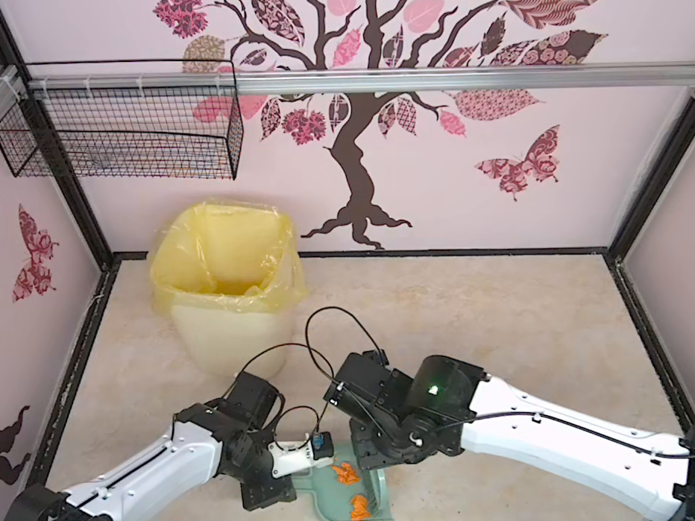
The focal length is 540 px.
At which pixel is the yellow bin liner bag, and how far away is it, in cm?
(208, 255), 99.9 cm
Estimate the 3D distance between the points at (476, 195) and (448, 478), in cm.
60.2
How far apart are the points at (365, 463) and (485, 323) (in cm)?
55.3
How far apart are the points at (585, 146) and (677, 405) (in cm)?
54.2
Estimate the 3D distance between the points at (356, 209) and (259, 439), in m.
0.583
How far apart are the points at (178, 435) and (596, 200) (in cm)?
104.3
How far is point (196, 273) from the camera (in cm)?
96.5
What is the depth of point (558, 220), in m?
1.219
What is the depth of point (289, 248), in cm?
88.3
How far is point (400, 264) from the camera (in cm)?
122.4
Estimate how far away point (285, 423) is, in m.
0.970
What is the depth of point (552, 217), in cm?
121.5
